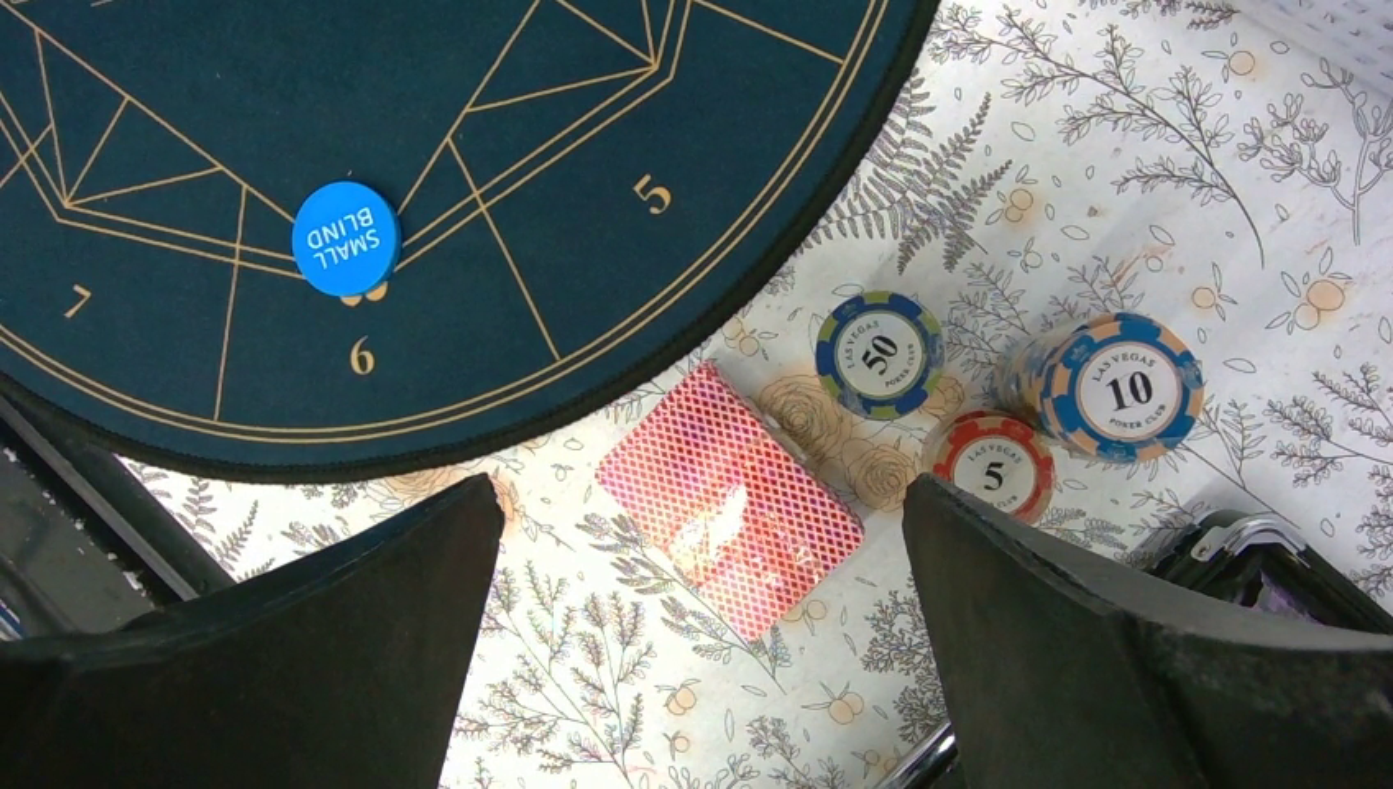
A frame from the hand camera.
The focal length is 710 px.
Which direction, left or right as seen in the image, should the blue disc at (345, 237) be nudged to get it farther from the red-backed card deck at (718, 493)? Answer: Left.
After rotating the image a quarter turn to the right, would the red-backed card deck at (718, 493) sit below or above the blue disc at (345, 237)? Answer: Below.
